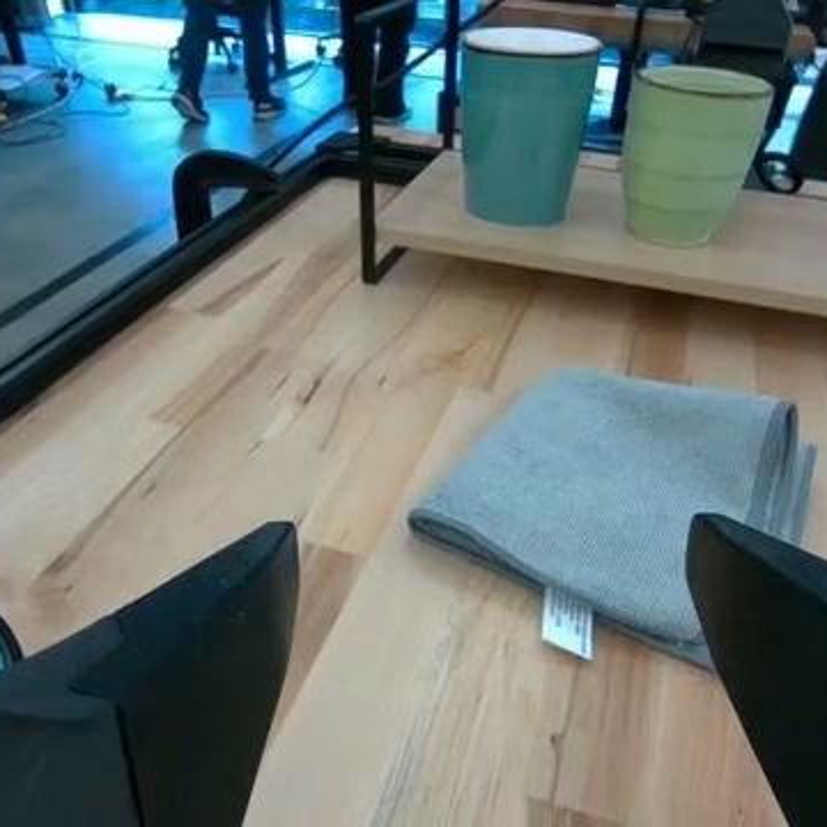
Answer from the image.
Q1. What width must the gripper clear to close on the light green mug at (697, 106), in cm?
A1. Roughly 8 cm

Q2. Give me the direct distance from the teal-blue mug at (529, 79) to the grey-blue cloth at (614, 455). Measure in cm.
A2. Roughly 25 cm

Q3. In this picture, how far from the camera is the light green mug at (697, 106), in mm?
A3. Roughly 457 mm

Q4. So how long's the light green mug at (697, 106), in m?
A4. Roughly 0.12 m

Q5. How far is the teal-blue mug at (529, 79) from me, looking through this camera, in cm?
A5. Roughly 47 cm

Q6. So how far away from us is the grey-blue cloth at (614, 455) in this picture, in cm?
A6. Roughly 38 cm

